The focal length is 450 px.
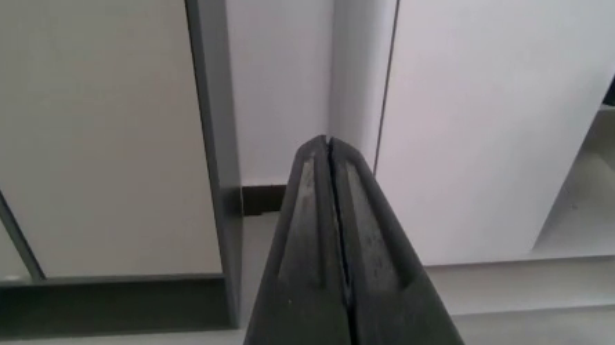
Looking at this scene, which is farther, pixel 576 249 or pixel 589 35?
pixel 576 249

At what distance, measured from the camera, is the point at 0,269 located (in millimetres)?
514

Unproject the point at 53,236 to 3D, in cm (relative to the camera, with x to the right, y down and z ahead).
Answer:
(-28.8, 7.3, 49.6)

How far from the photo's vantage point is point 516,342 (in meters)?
0.648

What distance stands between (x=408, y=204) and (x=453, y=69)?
168 mm

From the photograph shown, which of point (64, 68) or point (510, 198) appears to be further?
point (510, 198)

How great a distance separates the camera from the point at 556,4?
15.65 inches

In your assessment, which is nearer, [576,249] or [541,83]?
[541,83]

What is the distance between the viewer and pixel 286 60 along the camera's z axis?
67.4 cm

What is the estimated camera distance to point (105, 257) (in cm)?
52.1

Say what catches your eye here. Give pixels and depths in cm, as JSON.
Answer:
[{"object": "short dark skirting strip", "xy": [259, 200], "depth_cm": 81.6}]

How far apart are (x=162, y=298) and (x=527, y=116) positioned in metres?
0.518

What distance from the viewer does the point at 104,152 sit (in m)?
0.441

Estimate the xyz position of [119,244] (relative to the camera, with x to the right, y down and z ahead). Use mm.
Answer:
(-219, 84, 514)

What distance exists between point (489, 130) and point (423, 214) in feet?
0.410

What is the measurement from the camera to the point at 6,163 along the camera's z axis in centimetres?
43.7

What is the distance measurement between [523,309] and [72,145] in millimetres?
644

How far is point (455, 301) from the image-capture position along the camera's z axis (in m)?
0.680
